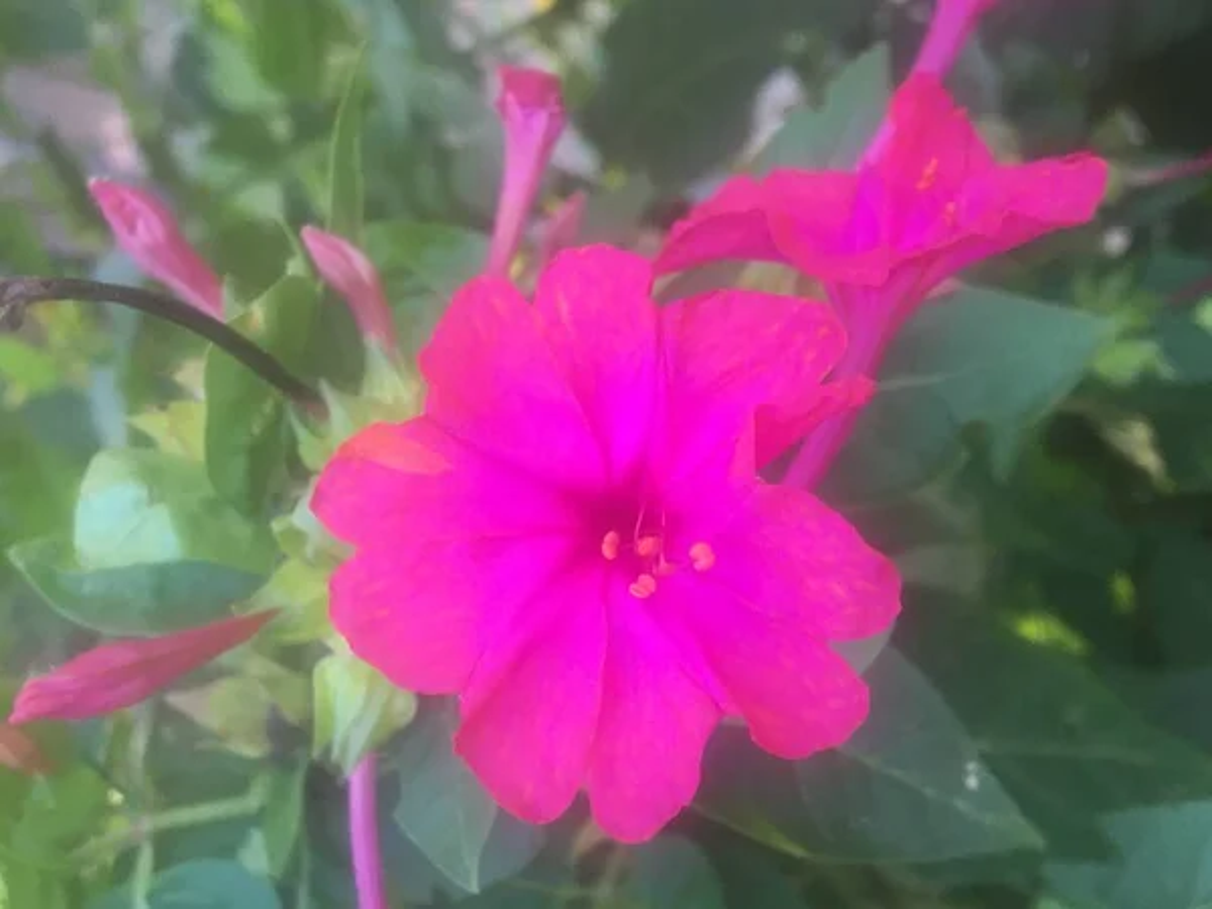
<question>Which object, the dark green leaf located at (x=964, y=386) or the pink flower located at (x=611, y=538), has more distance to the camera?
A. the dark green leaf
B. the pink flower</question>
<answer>A. the dark green leaf</answer>
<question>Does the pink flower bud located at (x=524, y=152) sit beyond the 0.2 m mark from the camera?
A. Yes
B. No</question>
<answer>B. No</answer>
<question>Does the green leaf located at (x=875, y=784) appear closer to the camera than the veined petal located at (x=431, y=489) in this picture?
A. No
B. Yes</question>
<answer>A. No</answer>
